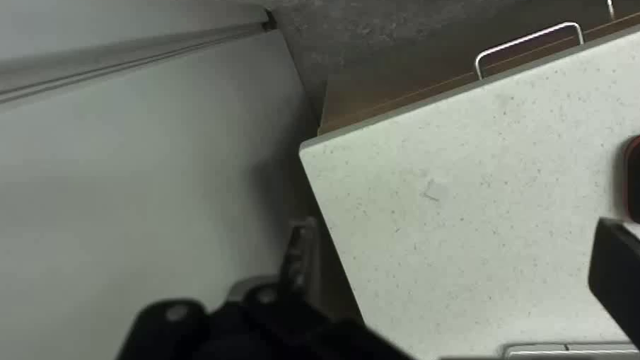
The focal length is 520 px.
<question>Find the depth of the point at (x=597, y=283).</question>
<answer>15.1 cm.</answer>
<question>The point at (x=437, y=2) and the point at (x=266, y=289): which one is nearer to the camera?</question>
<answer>The point at (x=266, y=289).</answer>
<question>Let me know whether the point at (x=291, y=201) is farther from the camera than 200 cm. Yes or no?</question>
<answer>No.</answer>
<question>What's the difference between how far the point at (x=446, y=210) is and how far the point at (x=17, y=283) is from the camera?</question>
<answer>19.5 cm.</answer>
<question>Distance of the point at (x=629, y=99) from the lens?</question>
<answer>39.7 cm.</answer>
